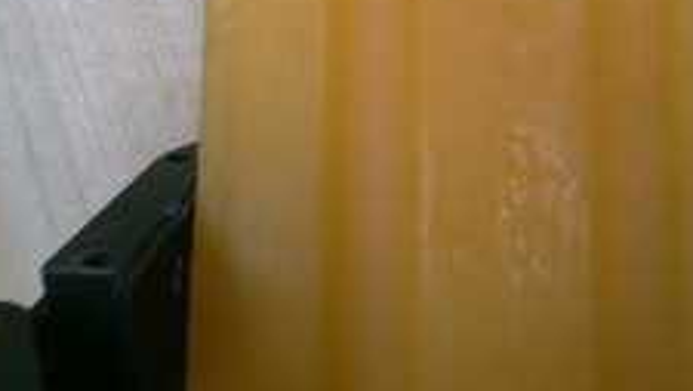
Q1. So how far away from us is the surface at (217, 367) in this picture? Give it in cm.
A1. 7.8 cm

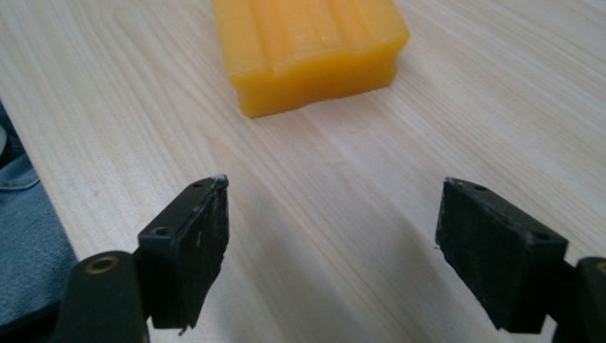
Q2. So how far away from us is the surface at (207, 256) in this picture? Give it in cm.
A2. 7.8 cm

